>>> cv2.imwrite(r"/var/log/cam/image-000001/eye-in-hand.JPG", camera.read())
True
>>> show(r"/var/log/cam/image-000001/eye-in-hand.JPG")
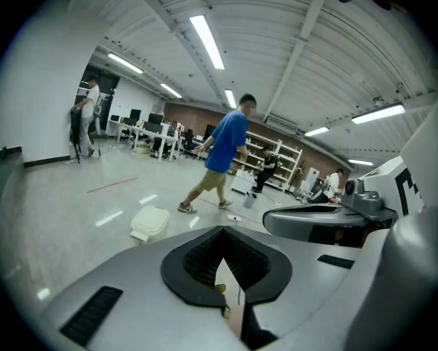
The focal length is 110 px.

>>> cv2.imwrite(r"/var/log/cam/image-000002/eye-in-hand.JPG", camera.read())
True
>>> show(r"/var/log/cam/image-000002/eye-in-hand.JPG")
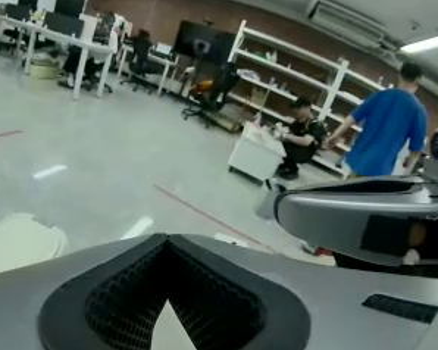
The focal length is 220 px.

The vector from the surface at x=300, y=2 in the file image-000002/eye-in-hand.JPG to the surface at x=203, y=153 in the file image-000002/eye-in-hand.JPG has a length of 11.8ft.
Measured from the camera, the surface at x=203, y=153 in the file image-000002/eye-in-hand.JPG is 8.3ft away.
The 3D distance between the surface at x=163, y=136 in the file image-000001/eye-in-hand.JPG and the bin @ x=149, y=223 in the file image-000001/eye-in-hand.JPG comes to 8.2ft.
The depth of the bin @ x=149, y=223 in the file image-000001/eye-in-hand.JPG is 1.9ft.
